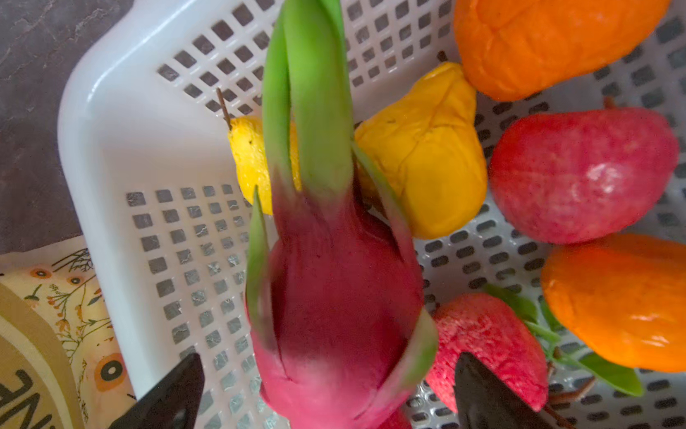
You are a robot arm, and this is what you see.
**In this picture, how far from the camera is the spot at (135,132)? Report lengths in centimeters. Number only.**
12.6

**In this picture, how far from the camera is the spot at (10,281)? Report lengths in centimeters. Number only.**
19.2

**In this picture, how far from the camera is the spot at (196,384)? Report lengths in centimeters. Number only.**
9.1

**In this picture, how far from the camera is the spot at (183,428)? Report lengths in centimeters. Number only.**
8.2

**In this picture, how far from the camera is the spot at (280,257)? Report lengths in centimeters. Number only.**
10.3

